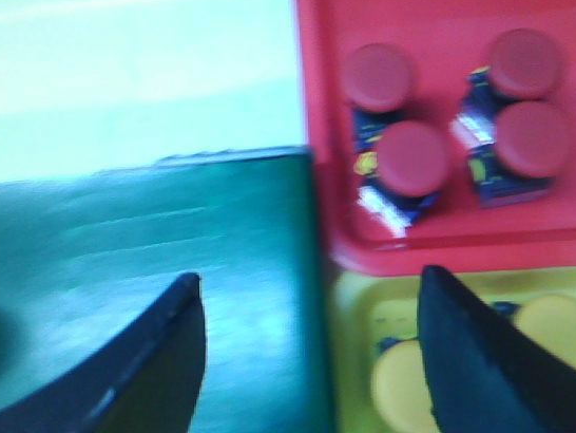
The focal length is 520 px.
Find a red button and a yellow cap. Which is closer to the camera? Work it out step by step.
Red button: at (413, 153), depth ≈ 24.6 cm
Yellow cap: at (560, 322), depth ≈ 22.1 cm
Comparison: 22.1 < 24.6
Closer to the camera: yellow cap
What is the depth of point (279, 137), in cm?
34.0
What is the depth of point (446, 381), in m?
0.096
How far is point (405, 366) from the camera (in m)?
0.221
